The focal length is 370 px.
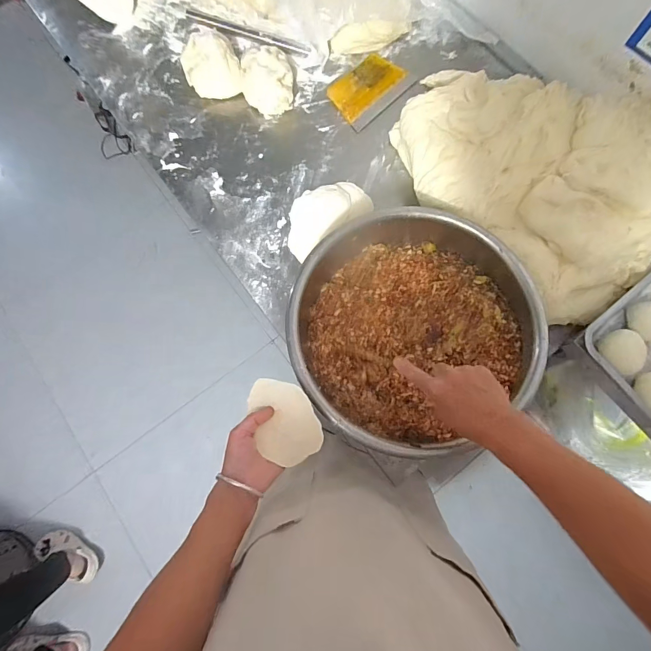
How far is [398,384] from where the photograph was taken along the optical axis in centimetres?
58.6

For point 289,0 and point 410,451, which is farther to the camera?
point 289,0

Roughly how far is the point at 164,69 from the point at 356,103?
0.47 m

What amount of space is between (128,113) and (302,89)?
403 mm

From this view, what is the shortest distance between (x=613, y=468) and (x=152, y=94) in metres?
1.34

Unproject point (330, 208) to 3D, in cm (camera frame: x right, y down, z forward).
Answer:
(1.1, -23.1, 72.7)

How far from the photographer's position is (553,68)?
2.636 feet

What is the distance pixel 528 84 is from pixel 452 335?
53.6 centimetres

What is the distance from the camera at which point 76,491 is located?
1.36 meters

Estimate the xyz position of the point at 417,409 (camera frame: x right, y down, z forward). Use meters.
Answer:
(0.142, 0.131, 0.570)

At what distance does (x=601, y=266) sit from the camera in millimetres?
642

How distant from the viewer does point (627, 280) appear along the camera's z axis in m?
0.66

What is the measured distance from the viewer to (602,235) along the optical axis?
62.8cm

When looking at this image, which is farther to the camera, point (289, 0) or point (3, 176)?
point (3, 176)

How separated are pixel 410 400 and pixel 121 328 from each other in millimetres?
1330

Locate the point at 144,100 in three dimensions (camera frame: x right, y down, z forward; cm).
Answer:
(-41.9, -52.2, 85.4)

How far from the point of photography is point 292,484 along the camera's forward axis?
1.757 ft

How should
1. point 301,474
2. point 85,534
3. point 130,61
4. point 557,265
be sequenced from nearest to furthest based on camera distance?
point 301,474, point 557,265, point 130,61, point 85,534

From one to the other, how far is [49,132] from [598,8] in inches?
81.27

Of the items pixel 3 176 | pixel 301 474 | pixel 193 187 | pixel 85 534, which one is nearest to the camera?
pixel 301 474

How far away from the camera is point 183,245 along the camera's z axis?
1.55m

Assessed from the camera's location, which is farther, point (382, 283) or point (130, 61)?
point (130, 61)

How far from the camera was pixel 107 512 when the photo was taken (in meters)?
1.36
